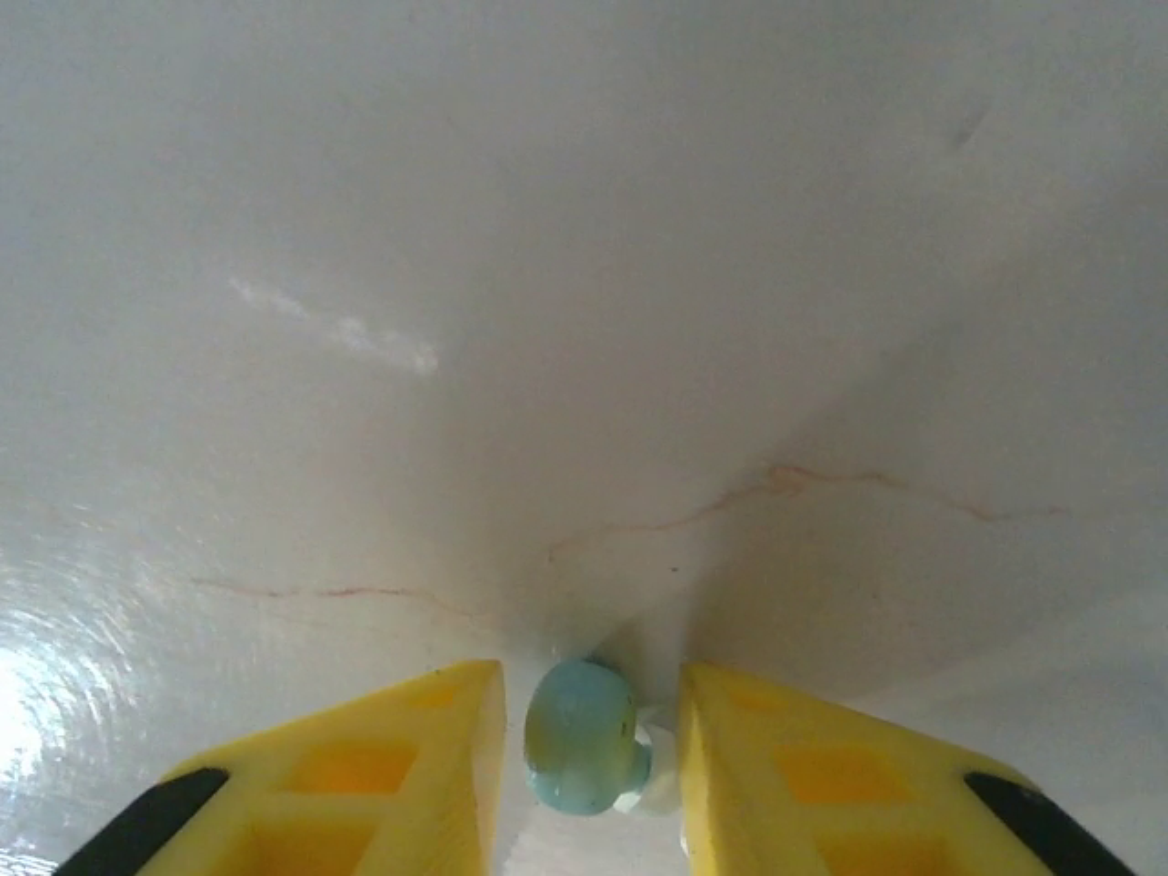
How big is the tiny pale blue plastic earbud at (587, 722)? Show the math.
Physical size ≈ 1.9 cm
Edges: (587, 663), (587, 814)
Size in the image = 814 - 663 = 151 px
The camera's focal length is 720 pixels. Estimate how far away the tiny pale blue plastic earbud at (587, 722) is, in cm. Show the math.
Depth = focal length · physical size / size in the image = 720 · 1.9 / 151 = 9.1 cm
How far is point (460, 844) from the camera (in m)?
0.067
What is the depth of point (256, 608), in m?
0.102
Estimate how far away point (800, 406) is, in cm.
6.9
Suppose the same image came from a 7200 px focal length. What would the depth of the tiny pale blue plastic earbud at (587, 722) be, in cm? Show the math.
Depth = focal length · physical size / size in the image = 7200 · 1.9 / 151 = 90.6 cm
